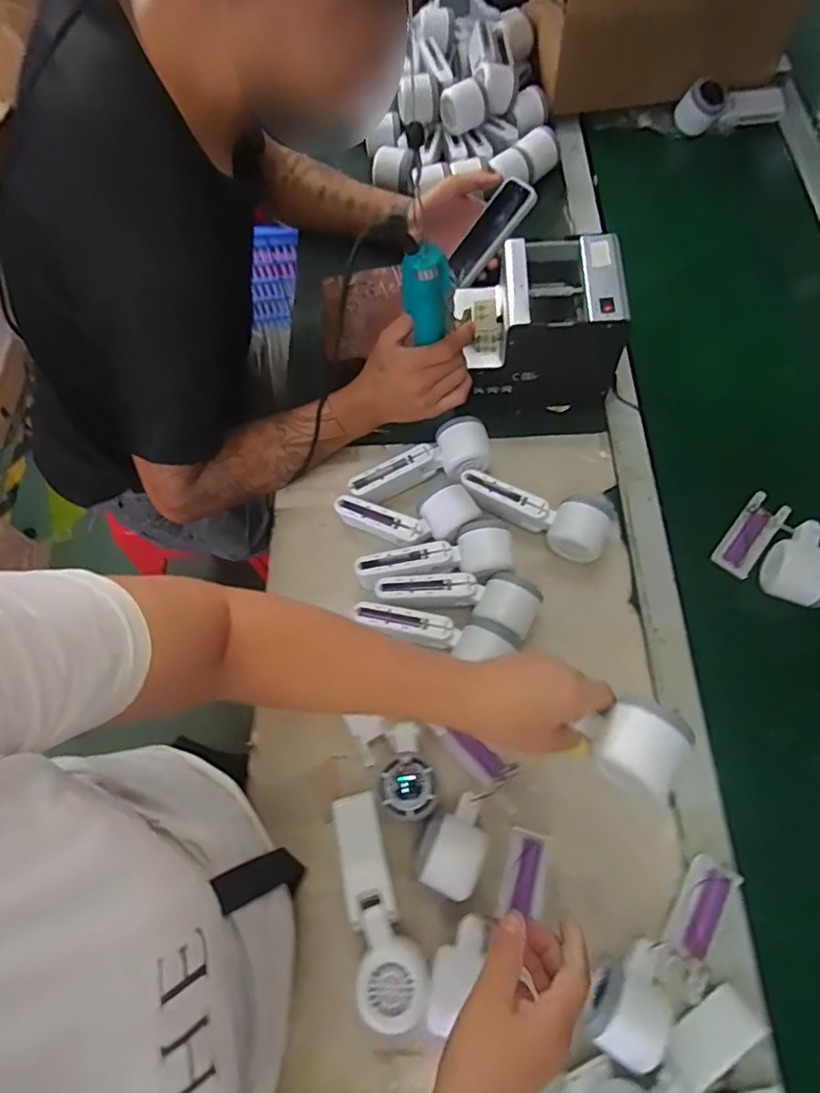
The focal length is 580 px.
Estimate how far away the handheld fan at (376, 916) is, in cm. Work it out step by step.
Edge pixels: (366, 791), (399, 1040)
Real span ≈ 21.6 cm
Apparent span = sqrt((399 - 366)^2 + (1040 - 791)^2) = 251 px
Distance from the camera = focal length * real span / apparent span = 580 * 21.6 / 251 = 49.9 cm
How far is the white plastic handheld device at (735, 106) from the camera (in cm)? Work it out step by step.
Edge pixels: (672, 113), (783, 95)
Real span ≈ 17.4 cm
Apparent span = sqrt((783 - 672)^2 + (113 - 95)^2) = 112 px
Distance from the camera = focal length * real span / apparent span = 580 * 17.4 / 112 = 90.1 cm
